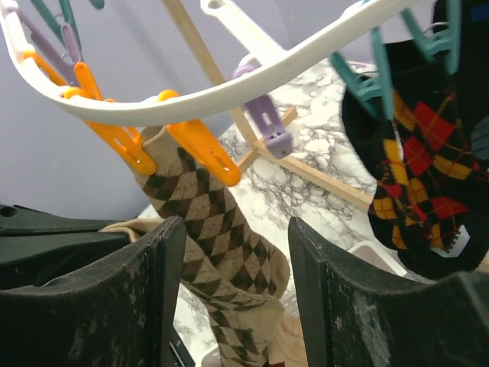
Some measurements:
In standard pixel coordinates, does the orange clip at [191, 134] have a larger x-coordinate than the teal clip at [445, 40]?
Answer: no
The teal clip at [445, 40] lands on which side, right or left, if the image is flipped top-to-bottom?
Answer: right
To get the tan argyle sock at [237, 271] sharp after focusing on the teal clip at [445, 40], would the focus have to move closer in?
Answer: no
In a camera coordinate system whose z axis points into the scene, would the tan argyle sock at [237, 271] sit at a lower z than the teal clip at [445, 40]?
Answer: no
